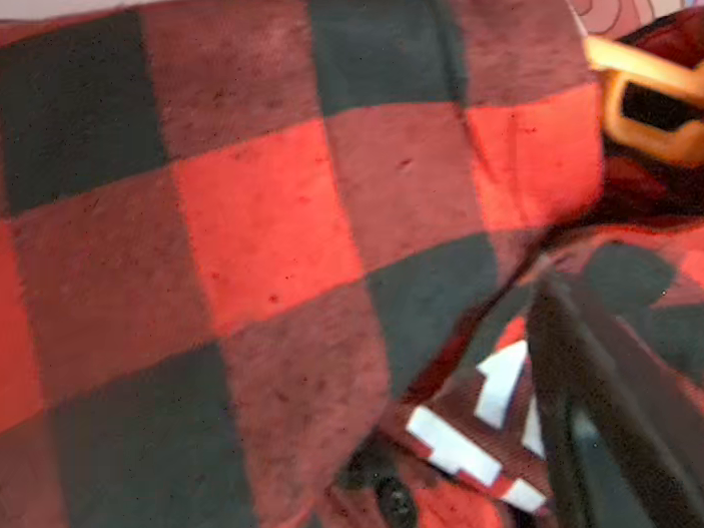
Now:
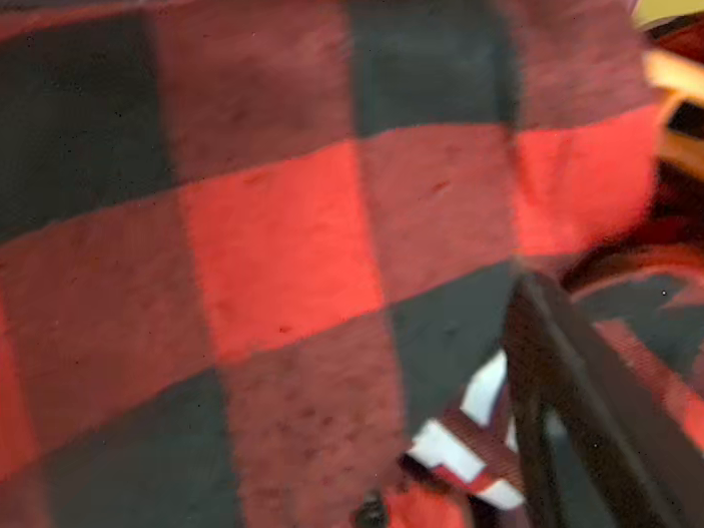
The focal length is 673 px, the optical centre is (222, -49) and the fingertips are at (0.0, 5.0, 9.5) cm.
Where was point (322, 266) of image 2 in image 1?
[304, 237]
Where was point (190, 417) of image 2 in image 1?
[192, 386]
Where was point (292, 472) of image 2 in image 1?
[293, 438]
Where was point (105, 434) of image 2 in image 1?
[110, 394]
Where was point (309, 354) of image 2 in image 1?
[299, 322]
